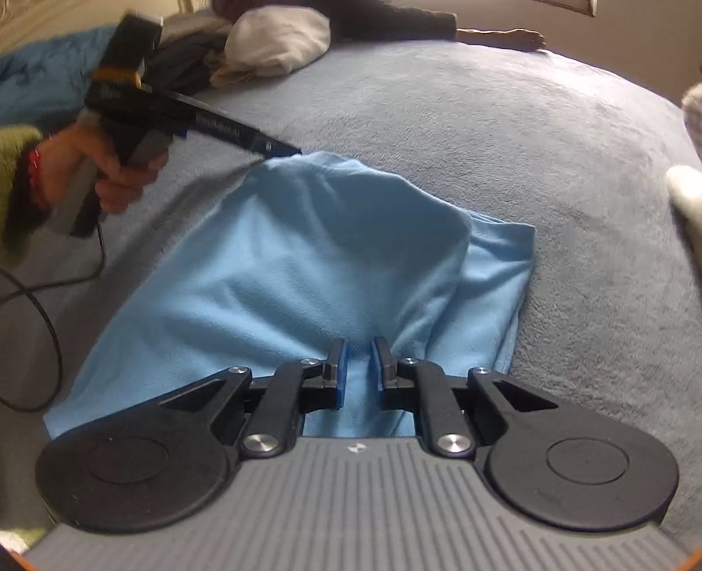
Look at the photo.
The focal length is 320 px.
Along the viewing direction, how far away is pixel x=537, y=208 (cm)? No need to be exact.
It's roughly 22 cm from the lens.
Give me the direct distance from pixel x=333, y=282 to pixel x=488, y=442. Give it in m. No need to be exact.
Around 0.12 m.
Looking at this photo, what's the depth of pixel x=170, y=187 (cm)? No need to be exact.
29 cm or so.
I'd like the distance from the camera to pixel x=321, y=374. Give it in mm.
Somewhere near 104 mm.
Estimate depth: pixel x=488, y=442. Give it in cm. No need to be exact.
Around 6 cm.
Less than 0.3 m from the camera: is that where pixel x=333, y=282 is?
Yes
